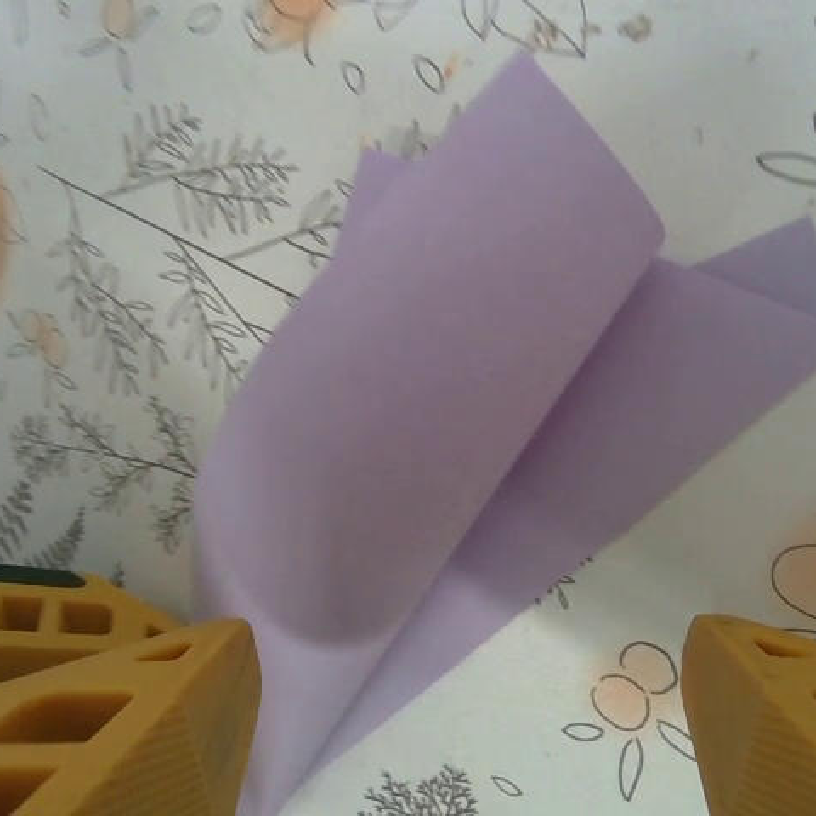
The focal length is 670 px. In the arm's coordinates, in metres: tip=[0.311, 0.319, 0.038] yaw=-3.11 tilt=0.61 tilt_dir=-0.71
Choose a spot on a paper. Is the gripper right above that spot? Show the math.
Paper: pixel (422, 361)
Spot straight below the gripper: (528, 603)
Error right in the image ≈ -0.013 m
Error up in the image ≈ 0.040 m
Image right, in the arm's axes = (cos(yaw), sin(yaw)) = (cos(-3.11), sin(-3.11)) = (-1.000, -0.032)
Image up, in the arm's axes = (-sin(yaw), cos(yaw)) = (0.032, -1.000)
Move = error right × image right + error up × image up = -0.013 × (-1.000, -0.032) + 0.040 × (0.032, -1.000) = (0.014, -0.040) m
New position = tip + move = (0.311, 0.319) + (0.014, -0.040) = (0.325, 0.279) m
Distance to move = √(0.014² + (-0.040)²) = 0.042 m
Lined up (within 0.02 m)? 0.042 ≥ 0.02, so no
